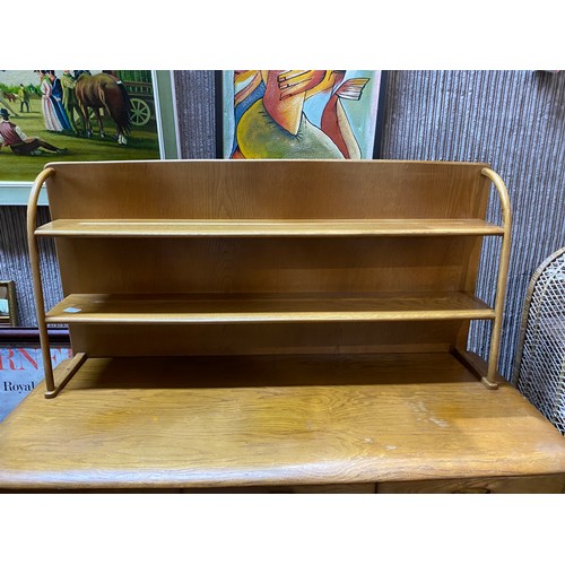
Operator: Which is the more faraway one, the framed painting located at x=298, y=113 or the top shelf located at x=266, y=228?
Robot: The framed painting
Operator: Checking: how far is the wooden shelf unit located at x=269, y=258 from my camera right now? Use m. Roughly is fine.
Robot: 1.5 m
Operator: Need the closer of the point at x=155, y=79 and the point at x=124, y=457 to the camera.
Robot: The point at x=124, y=457
